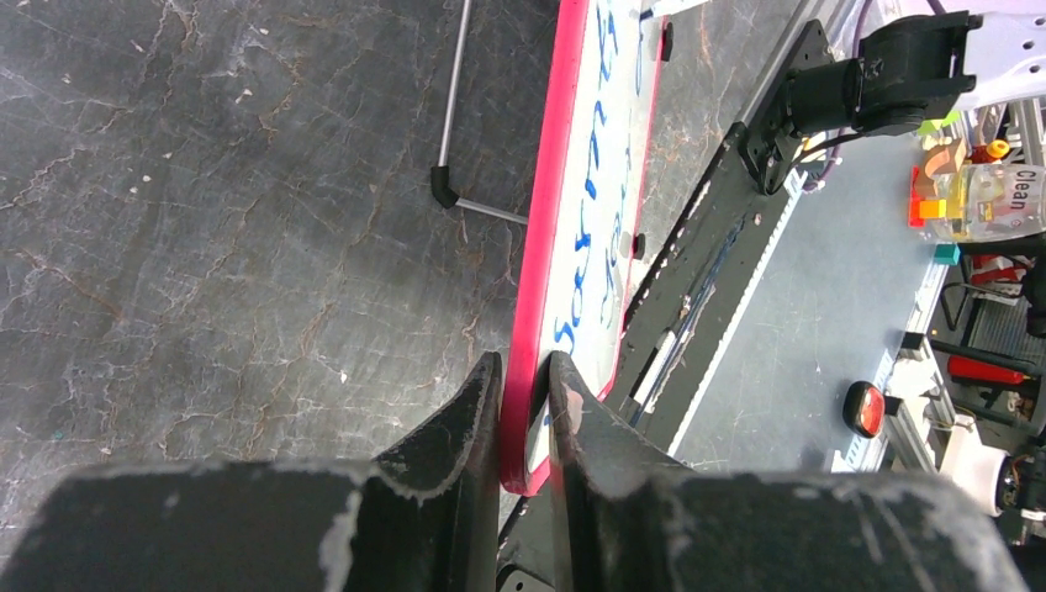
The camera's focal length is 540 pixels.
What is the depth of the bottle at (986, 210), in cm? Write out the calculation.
Physical size ~ 11.3 cm
Edges: (986, 164), (986, 241)
Size in the image = 241 - 164 = 77 px
Depth = focal length * physical size / size in the image = 540 * 11.3 / 77 = 79.2 cm
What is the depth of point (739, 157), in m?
0.502
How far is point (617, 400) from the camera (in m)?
0.429
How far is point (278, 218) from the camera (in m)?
0.268
